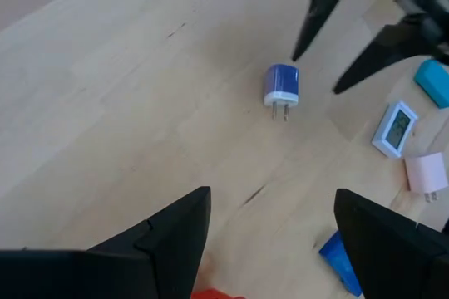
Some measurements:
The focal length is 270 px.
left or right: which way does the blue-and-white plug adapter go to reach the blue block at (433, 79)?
right
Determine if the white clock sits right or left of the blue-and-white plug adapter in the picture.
right
